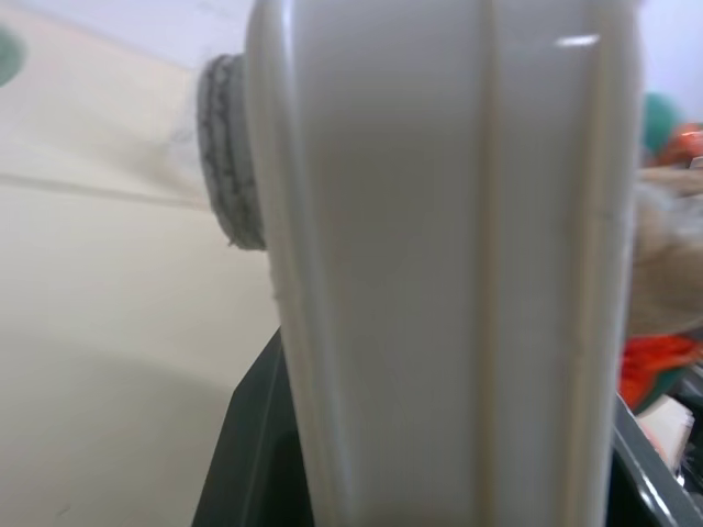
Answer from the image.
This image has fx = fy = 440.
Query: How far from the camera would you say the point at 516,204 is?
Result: Approximately 2.1 inches.
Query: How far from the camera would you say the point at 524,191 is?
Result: Approximately 2.1 inches.
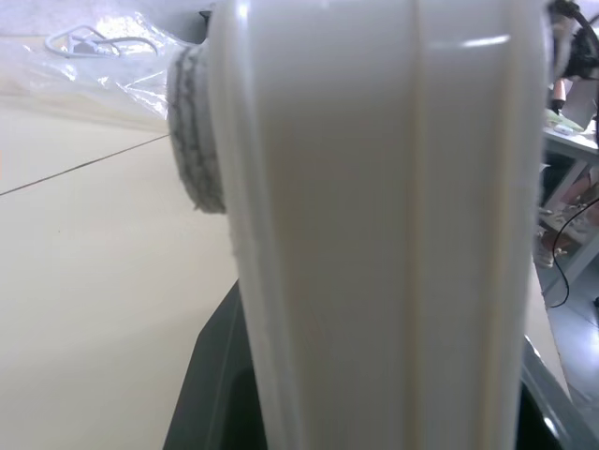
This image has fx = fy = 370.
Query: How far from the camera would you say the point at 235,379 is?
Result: Approximately 2.4 inches.
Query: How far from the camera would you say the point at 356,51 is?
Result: Approximately 2.1 inches.
